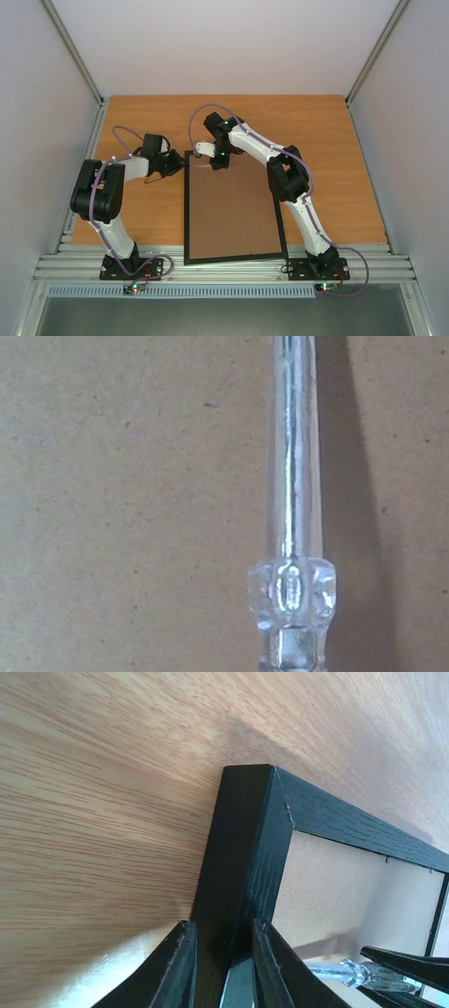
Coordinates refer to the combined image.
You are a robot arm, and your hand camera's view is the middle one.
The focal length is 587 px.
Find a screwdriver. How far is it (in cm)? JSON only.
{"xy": [290, 603], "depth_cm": 8.9}
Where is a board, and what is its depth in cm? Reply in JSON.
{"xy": [42, 526], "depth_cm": 11.5}
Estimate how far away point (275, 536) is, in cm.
9.8
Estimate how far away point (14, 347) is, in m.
0.109
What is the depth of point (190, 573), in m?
0.114
